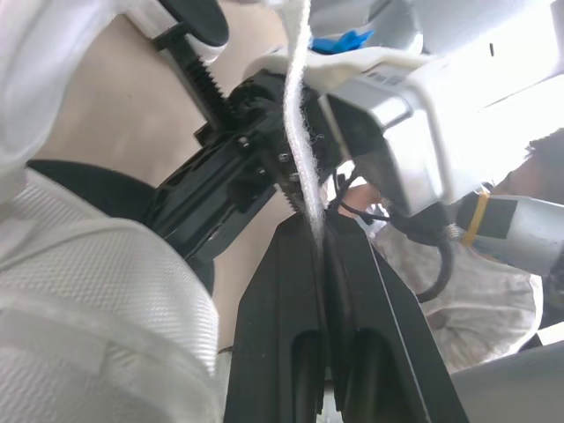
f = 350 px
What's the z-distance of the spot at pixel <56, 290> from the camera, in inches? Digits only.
3.0
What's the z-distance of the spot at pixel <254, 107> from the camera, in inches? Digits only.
5.6
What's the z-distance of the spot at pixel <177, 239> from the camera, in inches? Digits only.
4.8
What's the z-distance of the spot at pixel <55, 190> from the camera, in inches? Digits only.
3.9
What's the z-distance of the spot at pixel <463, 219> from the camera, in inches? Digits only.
12.1
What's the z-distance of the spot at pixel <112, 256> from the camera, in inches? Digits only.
3.6
